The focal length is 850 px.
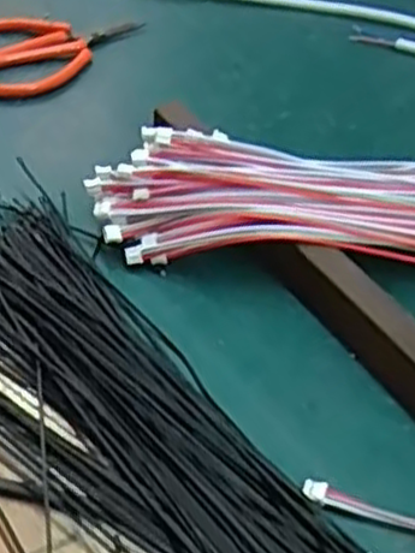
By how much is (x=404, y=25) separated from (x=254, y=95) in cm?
12.1

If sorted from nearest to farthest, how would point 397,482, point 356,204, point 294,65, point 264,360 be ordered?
point 397,482 → point 264,360 → point 356,204 → point 294,65

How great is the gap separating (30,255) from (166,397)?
9.0 cm

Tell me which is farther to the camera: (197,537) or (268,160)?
(268,160)

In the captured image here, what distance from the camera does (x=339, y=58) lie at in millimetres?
501

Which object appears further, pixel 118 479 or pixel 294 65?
pixel 294 65

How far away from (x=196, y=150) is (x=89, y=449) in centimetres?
14.2

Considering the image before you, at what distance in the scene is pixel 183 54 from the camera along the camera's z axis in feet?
1.625

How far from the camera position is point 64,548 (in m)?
0.265

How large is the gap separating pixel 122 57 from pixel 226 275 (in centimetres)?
19.1

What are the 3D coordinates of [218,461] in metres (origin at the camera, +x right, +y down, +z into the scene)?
(0.003, 0.059, 0.280)

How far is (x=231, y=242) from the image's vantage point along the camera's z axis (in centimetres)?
35.3

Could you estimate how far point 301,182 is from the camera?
36.9 centimetres

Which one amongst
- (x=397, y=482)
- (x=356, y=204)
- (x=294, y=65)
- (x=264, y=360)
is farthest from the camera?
(x=294, y=65)

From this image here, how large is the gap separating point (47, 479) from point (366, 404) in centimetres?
11.9

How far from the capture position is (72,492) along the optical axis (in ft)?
0.898

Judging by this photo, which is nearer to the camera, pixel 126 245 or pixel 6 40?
pixel 126 245

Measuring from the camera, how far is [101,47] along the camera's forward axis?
0.491 metres

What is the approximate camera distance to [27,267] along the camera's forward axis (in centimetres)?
33.7

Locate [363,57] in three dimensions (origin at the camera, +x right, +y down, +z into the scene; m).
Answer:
(0.092, -0.130, 0.501)

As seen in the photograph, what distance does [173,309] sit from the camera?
1.140 feet

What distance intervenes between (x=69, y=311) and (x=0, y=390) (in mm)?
40

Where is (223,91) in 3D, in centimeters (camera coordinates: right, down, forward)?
(0.9, -10.5, 47.5)
